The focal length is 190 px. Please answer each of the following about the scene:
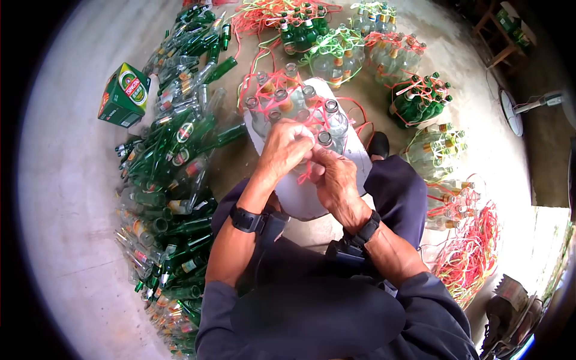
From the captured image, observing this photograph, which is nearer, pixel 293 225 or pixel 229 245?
pixel 229 245

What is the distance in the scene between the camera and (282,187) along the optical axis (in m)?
0.603

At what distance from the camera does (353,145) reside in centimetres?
58.5

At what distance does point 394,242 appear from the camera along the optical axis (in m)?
0.280

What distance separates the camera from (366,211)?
290 millimetres

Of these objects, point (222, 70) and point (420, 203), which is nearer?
point (420, 203)

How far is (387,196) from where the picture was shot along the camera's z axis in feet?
1.248

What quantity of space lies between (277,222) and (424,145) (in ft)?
1.990

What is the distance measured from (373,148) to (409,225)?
490 millimetres

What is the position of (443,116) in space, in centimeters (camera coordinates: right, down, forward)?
(79.7, -35.3, 75.8)

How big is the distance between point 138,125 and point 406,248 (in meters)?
1.304

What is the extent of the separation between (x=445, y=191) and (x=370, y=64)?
701 mm

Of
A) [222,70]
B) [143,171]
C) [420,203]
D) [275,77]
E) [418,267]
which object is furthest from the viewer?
[222,70]

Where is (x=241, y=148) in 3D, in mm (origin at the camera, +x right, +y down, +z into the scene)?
(-285, -151, 849)

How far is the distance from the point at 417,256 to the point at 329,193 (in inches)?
8.10

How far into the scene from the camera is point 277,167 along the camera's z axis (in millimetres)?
282

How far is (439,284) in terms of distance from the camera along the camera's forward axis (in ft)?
0.743

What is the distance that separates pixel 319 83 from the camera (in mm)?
593

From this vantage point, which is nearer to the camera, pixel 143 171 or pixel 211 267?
pixel 211 267

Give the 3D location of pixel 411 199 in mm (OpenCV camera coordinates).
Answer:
(221, 38, 321)

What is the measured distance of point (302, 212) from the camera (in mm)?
584

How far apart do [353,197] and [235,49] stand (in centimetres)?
114.1

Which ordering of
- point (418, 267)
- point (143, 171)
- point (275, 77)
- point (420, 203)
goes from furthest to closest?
point (143, 171)
point (275, 77)
point (420, 203)
point (418, 267)
